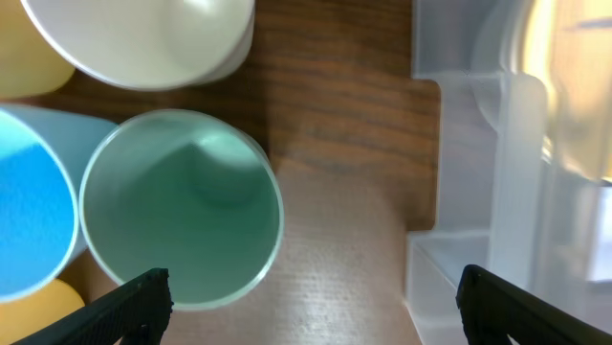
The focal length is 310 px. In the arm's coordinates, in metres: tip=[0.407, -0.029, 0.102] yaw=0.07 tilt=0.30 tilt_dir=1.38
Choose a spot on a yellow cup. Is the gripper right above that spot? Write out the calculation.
Yellow cup: at (36, 71)
Where the gripper would land: (292, 195)
Error right in the picture ~ -0.126 m
Error up in the picture ~ 0.071 m
Picture right, in the arm's axes = (cos(yaw), sin(yaw)) = (cos(0.07), sin(0.07)) = (0.998, 0.070)
Picture up, in the arm's axes = (-sin(yaw), cos(yaw)) = (-0.070, 0.998)
Move = error right * picture right + error up * picture up = -0.126 * (0.998, 0.070) + 0.071 * (-0.070, 0.998) = (-0.131, 0.062) m
Goal = tip + move = (0.407, -0.029) + (-0.131, 0.062) = (0.276, 0.033) m
Distance to move = sqrt((-0.131)**2 + 0.062**2) = 0.145 m
Lined up (within 0.02 m)? 0.145 >= 0.02, so no
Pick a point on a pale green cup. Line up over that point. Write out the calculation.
Pale green cup: at (182, 205)
Where the gripper would land: (292, 195)
Error right in the picture ~ -0.064 m
Error up in the picture ~ 0.000 m
Picture right, in the arm's axes = (cos(yaw), sin(yaw)) = (cos(0.07), sin(0.07)) = (0.998, 0.070)
Picture up, in the arm's axes = (-sin(yaw), cos(yaw)) = (-0.070, 0.998)
Move = error right * picture right + error up * picture up = -0.064 * (0.998, 0.070) + 0.000 * (-0.070, 0.998) = (-0.064, -0.004) m
Goal = tip + move = (0.407, -0.029) + (-0.064, -0.004) = (0.343, -0.033) m
Distance to move = sqrt((-0.064)**2 + (-0.004)**2) = 0.064 m
Lined up to begin with (within 0.02 m)? 0.064 >= 0.02, so no
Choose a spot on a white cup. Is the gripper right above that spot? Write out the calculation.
White cup: at (182, 42)
Where the gripper would land: (292, 195)
Error right in the picture ~ -0.065 m
Error up in the picture ~ 0.092 m
Picture right, in the arm's axes = (cos(yaw), sin(yaw)) = (cos(0.07), sin(0.07)) = (0.998, 0.070)
Picture up, in the arm's axes = (-sin(yaw), cos(yaw)) = (-0.070, 0.998)
Move = error right * picture right + error up * picture up = -0.065 * (0.998, 0.070) + 0.092 * (-0.070, 0.998) = (-0.071, 0.087) m
Goal = tip + move = (0.407, -0.029) + (-0.071, 0.087) = (0.336, 0.058) m
Distance to move = sqrt((-0.071)**2 + 0.087**2) = 0.112 m
Lined up (within 0.02 m)? 0.112 >= 0.02, so no
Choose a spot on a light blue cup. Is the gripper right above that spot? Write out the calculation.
Light blue cup: at (50, 139)
Where the gripper would land: (292, 195)
Error right in the picture ~ -0.089 m
Error up in the picture ~ 0.041 m
Picture right, in the arm's axes = (cos(yaw), sin(yaw)) = (cos(0.07), sin(0.07)) = (0.998, 0.070)
Picture up, in the arm's axes = (-sin(yaw), cos(yaw)) = (-0.070, 0.998)
Move = error right * picture right + error up * picture up = -0.089 * (0.998, 0.070) + 0.041 * (-0.070, 0.998) = (-0.092, 0.035) m
Goal = tip + move = (0.407, -0.029) + (-0.092, 0.035) = (0.315, 0.006) m
Distance to move = sqrt((-0.092)**2 + 0.035**2) = 0.098 m
Lined up (within 0.02 m)? 0.098 >= 0.02, so no
